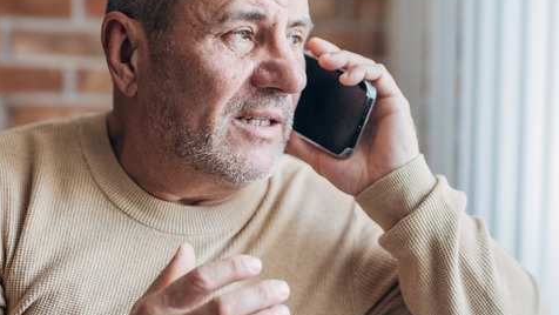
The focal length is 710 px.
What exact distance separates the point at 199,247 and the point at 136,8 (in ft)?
1.25

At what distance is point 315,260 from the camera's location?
3.81 feet

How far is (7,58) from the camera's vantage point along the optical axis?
186 cm

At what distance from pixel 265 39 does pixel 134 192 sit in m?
0.31

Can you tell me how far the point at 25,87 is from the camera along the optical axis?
1.88 m

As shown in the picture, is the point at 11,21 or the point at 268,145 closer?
the point at 268,145

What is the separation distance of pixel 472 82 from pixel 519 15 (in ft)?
0.74

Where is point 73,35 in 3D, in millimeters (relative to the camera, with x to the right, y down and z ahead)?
(-554, -326, 1878)

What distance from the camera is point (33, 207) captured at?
103 cm

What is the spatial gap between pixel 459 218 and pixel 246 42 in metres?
0.40

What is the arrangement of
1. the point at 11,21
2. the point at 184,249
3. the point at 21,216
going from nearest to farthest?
the point at 184,249
the point at 21,216
the point at 11,21

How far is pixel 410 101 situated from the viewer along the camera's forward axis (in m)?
1.93

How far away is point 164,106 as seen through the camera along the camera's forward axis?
1070 mm

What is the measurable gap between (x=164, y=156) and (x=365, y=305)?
0.40 metres

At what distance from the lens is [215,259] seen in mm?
1113

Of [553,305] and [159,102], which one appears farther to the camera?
[553,305]

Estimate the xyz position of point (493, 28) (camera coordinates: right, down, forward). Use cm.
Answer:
(43, -26, 146)

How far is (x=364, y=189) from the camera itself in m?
1.10

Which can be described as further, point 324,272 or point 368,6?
point 368,6

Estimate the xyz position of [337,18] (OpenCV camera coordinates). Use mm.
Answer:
(163, -391, 1991)

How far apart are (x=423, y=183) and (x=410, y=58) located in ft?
2.99

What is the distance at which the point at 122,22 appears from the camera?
3.62 ft

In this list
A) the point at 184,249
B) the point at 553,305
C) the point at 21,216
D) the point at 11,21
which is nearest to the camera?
the point at 184,249
